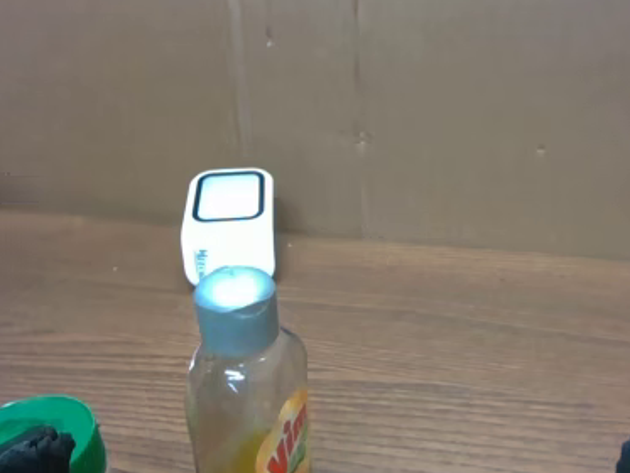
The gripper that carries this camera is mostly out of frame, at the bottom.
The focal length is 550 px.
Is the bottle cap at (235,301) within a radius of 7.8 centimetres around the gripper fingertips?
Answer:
no
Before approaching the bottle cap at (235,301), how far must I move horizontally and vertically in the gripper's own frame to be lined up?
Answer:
left: 4.5 centimetres, then down: 2.8 centimetres
